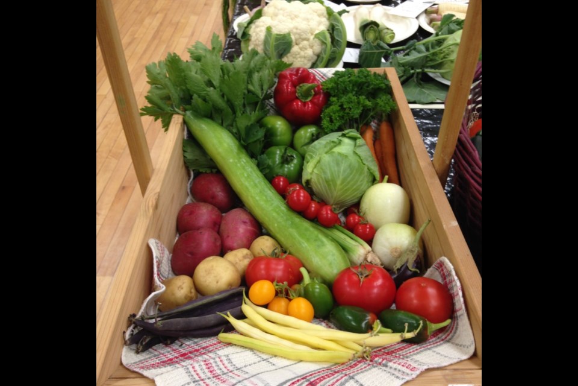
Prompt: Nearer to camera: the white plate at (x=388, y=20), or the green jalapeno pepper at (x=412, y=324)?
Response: For the white plate at (x=388, y=20) versus the green jalapeno pepper at (x=412, y=324), closer to the camera is the green jalapeno pepper.

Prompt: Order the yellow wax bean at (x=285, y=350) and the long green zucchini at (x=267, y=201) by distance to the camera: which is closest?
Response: The nearer to the camera, of the yellow wax bean at (x=285, y=350) and the long green zucchini at (x=267, y=201), is the yellow wax bean.

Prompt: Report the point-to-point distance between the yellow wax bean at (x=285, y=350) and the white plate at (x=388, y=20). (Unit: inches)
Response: Straight-line distance, the yellow wax bean at (x=285, y=350) to the white plate at (x=388, y=20): 37.3 inches.

